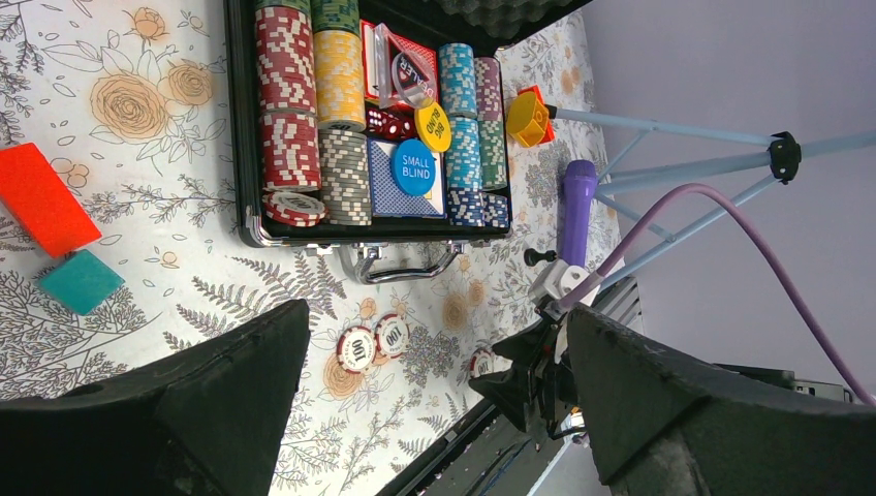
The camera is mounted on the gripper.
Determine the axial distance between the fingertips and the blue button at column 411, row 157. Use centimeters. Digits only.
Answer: 23.2
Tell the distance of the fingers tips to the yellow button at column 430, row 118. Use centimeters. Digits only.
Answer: 29.2
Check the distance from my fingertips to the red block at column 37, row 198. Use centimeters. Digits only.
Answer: 21.6
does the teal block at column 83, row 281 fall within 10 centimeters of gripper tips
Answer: no
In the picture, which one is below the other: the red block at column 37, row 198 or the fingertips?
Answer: the fingertips
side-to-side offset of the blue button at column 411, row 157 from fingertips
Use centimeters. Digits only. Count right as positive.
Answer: -2.3
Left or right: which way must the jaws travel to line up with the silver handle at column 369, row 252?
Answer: left
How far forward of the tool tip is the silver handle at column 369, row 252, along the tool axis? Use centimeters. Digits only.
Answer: 14.5
